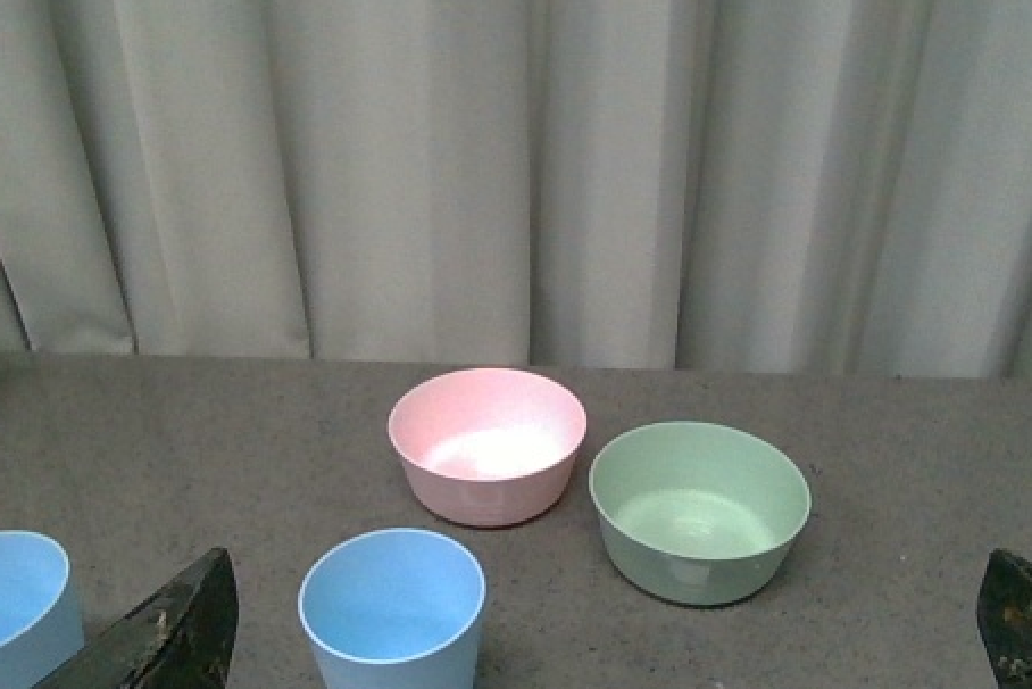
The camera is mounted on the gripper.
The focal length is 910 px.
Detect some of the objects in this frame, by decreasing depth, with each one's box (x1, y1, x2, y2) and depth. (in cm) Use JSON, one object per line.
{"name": "pink bowl", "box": [389, 368, 586, 528], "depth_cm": 60.4}
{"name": "green bowl", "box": [589, 421, 812, 607], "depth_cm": 54.3}

